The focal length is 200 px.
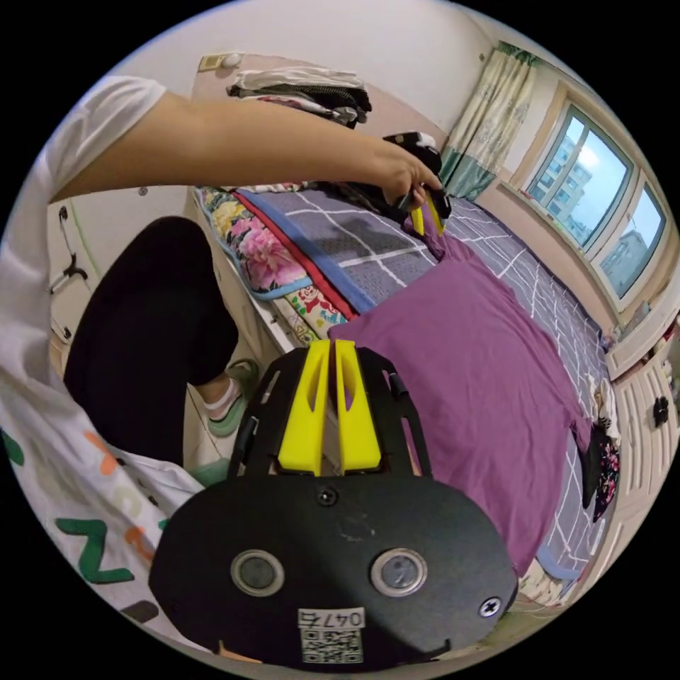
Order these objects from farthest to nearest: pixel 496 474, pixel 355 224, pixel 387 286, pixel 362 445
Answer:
pixel 355 224, pixel 387 286, pixel 496 474, pixel 362 445

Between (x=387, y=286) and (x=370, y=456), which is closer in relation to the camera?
(x=370, y=456)

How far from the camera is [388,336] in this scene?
0.255 metres

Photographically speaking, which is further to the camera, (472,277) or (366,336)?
(472,277)

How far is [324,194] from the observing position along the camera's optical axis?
18.93 inches

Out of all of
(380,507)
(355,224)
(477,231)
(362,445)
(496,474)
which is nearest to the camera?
(380,507)

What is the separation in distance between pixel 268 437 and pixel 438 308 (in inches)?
13.51

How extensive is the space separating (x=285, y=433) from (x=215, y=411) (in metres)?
0.600

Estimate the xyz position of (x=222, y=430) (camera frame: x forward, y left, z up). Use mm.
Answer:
(569, 387, -283)

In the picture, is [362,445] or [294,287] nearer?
[362,445]

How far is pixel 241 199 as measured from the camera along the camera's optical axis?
380 mm

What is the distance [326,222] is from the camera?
0.382m

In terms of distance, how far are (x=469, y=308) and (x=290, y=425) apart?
428mm

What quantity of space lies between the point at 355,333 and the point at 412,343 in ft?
0.277

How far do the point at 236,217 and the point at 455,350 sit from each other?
1.658ft

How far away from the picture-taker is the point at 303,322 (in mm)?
279

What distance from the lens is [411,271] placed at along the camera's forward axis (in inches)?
14.65

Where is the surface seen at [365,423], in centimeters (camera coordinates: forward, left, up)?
(7.2, -1.1, -2.9)

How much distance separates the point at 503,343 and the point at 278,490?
1.580ft

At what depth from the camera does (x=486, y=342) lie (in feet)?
1.065

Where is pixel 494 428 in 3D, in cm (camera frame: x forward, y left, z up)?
(22.5, -23.0, -12.2)

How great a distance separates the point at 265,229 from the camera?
33.3cm

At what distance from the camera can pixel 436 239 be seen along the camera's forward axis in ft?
1.534
